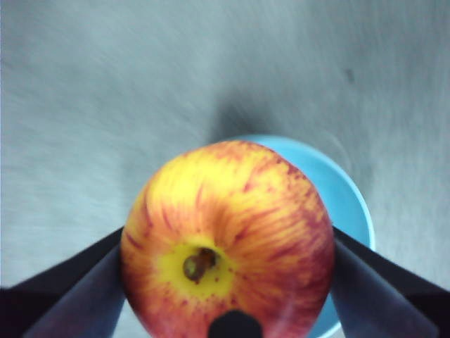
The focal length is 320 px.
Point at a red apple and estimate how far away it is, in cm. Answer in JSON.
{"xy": [228, 243], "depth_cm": 8.3}
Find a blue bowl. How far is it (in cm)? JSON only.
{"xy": [337, 186], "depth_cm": 18.0}
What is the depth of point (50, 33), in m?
0.227
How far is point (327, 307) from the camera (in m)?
0.177
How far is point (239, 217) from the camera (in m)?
0.082
